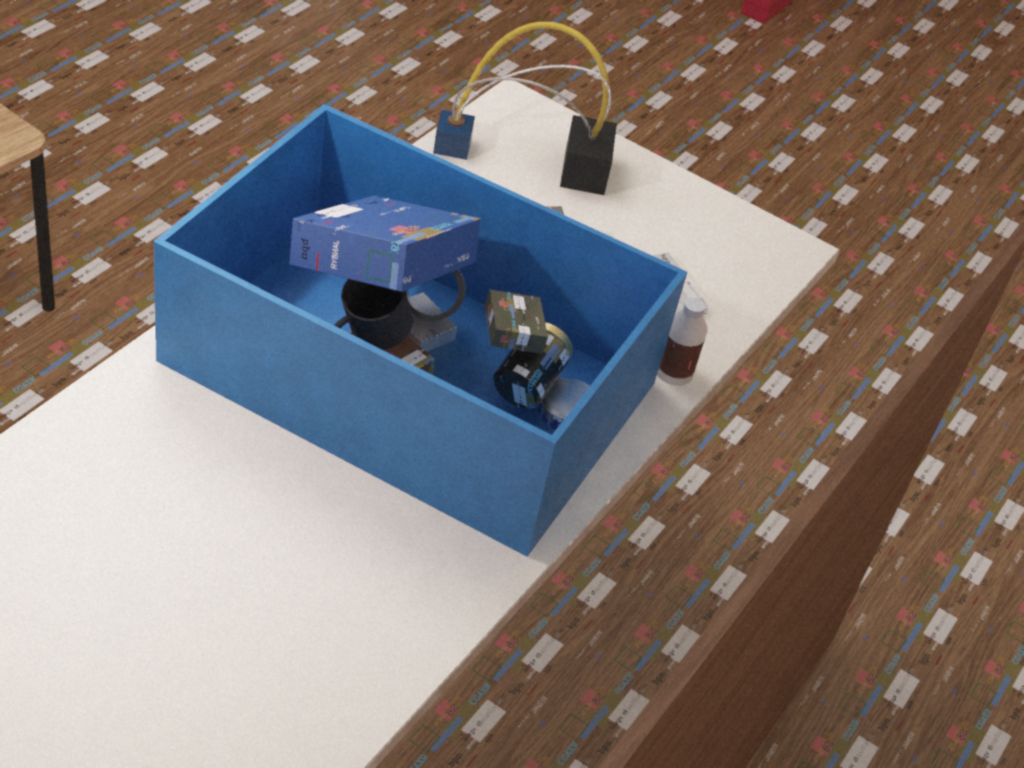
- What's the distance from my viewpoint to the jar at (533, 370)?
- Relative to the camera, the jar at (533, 370) sits at a depth of 217 cm.
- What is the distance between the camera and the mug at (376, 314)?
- The z-distance from the camera to the mug at (376, 314) is 220 cm.
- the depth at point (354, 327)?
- Point (354, 327) sits 215 cm from the camera.
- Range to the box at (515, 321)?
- The box at (515, 321) appears at a camera distance of 216 cm.
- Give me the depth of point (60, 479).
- Point (60, 479) sits 203 cm from the camera.
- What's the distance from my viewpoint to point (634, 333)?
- The camera is separated from point (634, 333) by 207 cm.
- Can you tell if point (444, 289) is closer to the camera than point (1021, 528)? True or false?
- True.
